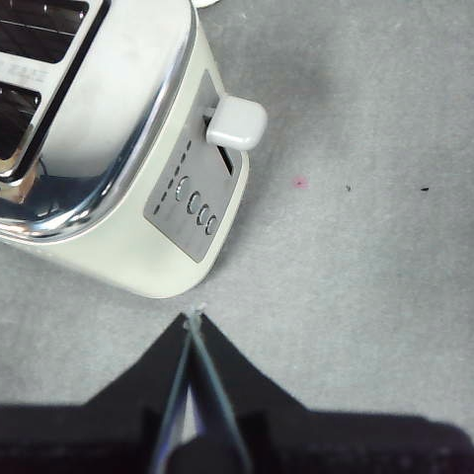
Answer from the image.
The z-distance from the camera to the toaster is 7.8 in.
Pointing the fingers straight at the toaster calls for a shift of 1.9 in left and 1.5 in up.
The grey button at (203, 216) lies at roughly 11.1 in from the camera.
